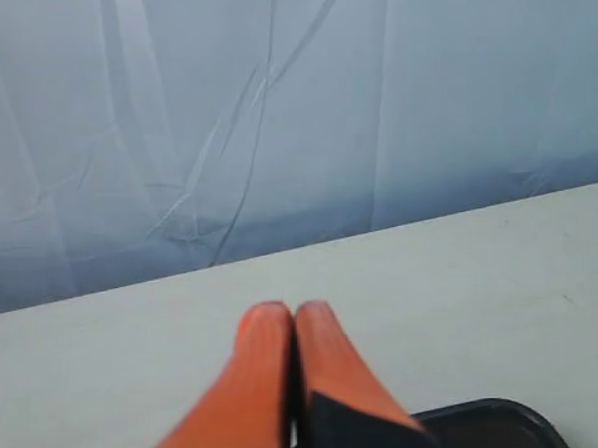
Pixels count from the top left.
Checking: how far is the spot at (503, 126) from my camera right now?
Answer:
Looks like 32.7 inches.
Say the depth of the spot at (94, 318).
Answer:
It's 26.7 inches away.
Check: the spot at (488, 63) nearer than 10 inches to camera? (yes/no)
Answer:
no
